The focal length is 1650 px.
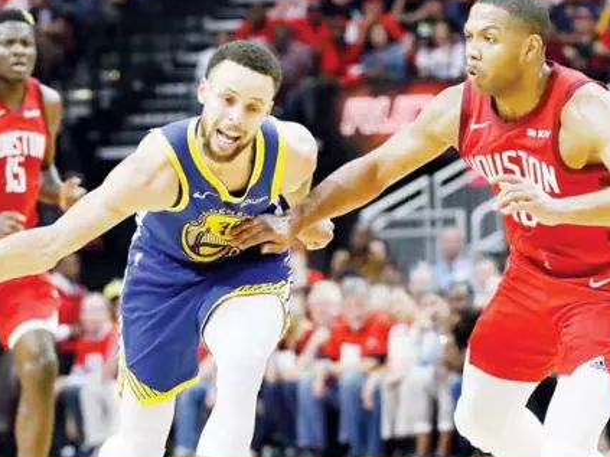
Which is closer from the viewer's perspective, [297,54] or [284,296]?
[284,296]

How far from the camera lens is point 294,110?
1460 cm

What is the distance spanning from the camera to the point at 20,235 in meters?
6.10

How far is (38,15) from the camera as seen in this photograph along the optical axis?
17.2 m

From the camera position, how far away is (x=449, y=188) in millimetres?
14599

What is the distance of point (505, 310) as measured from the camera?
6.47 m

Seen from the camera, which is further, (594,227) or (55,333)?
(55,333)

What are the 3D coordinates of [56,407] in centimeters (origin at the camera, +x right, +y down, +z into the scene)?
(-190, 137, 1257)

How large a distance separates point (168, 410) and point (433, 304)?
580 centimetres

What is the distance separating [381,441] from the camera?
39.4 ft

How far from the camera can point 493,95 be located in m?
6.27

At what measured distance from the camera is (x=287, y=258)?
262 inches

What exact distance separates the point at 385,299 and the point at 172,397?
609 centimetres

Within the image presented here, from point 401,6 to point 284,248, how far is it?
10.4 meters

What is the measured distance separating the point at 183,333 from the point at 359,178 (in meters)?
0.93

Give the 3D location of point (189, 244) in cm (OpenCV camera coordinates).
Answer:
(-45, 6, 644)

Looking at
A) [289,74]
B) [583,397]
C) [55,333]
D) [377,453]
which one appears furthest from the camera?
[289,74]

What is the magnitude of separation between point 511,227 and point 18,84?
117 inches

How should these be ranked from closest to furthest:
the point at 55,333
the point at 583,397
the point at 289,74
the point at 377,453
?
the point at 583,397
the point at 55,333
the point at 377,453
the point at 289,74

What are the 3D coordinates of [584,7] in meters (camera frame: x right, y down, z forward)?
(2.69, -2.12, 15.86)

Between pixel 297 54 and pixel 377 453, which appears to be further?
pixel 297 54

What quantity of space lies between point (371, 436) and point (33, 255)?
250 inches

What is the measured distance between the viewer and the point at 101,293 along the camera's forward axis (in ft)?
45.1
